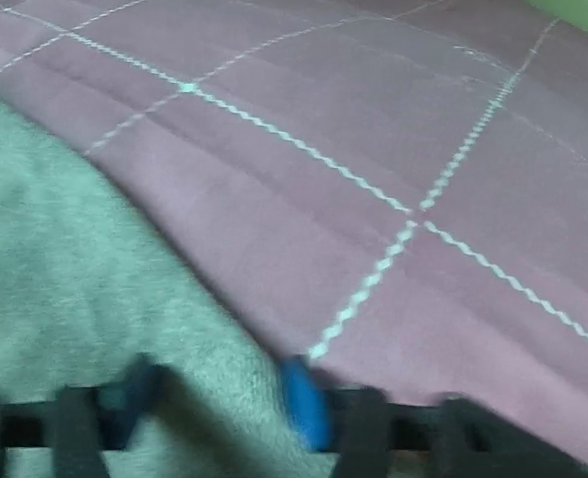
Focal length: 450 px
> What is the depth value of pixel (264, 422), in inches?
Around 4.3 inches.
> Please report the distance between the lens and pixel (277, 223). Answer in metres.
About 0.168 metres.
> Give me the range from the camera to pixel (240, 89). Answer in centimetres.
I'd say 25.0 centimetres.
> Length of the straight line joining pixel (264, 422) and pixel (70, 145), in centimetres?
They're about 16.9 centimetres apart.
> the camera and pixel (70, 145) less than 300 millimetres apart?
yes
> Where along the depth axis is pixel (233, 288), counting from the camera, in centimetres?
Estimated at 14.6 centimetres.
